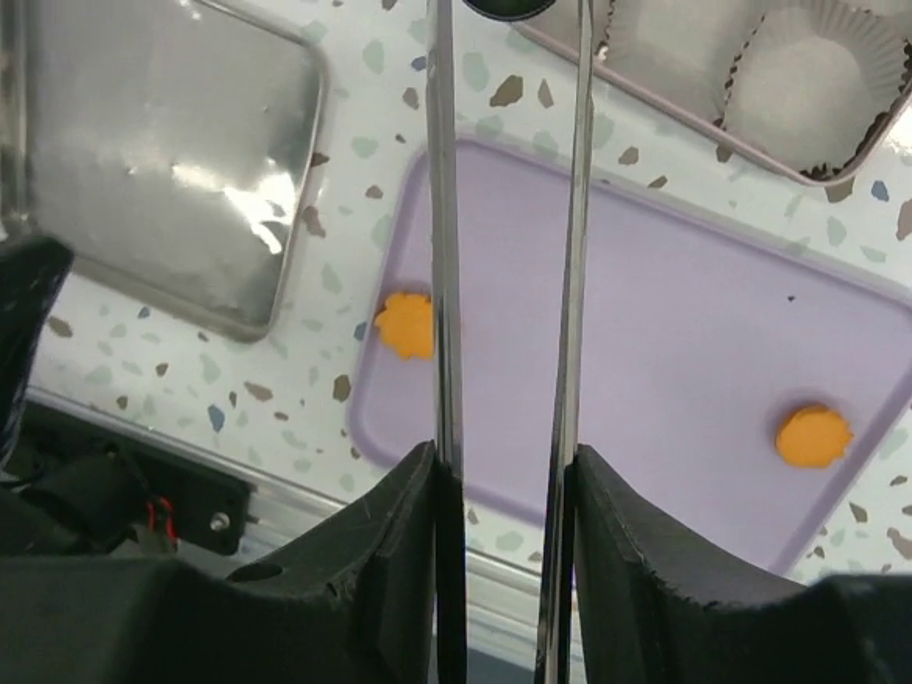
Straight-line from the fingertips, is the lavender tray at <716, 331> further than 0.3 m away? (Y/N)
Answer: N
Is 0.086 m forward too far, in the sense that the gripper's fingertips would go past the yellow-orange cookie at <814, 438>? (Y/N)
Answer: N
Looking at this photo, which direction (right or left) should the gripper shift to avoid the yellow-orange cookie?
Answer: left
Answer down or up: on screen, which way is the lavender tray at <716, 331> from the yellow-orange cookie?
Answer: up
